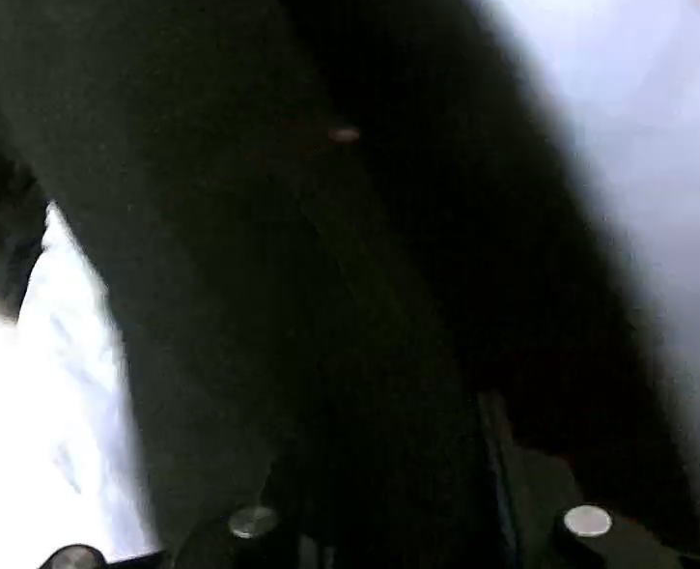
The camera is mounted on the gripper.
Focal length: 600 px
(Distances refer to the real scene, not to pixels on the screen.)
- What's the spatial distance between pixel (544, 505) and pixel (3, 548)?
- About 1084 millimeters
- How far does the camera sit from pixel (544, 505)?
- About 83 millimeters
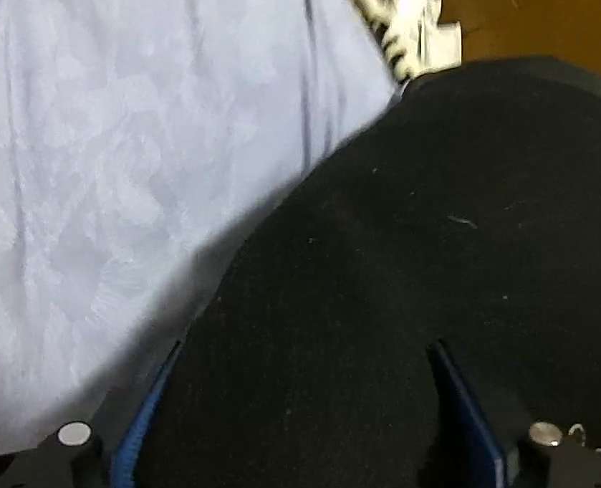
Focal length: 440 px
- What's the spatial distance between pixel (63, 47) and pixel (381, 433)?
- About 203 millimeters
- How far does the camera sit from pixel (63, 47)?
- About 171 millimeters
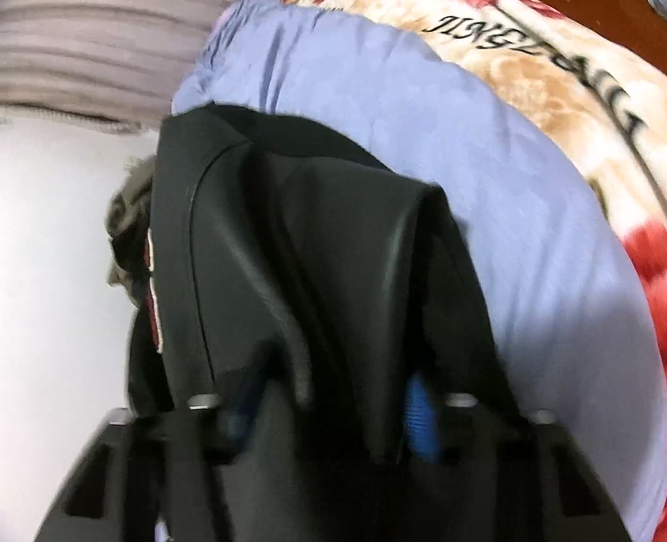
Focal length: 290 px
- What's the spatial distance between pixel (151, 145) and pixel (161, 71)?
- About 442 millimeters
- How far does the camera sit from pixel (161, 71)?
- About 1045 millimeters
